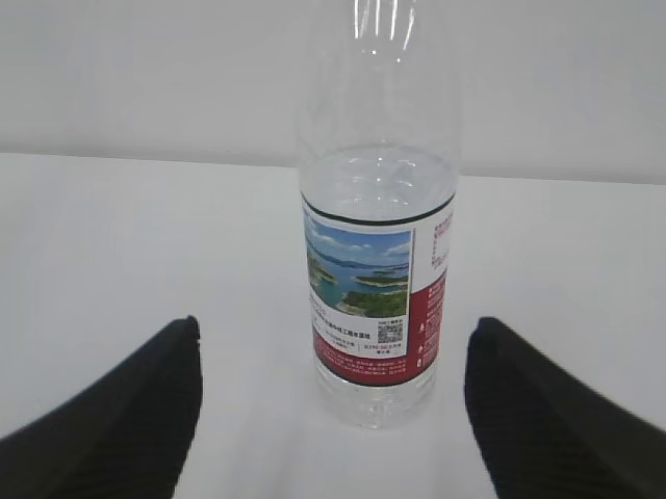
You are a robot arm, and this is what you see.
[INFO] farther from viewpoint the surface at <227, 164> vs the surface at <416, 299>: the surface at <227, 164>
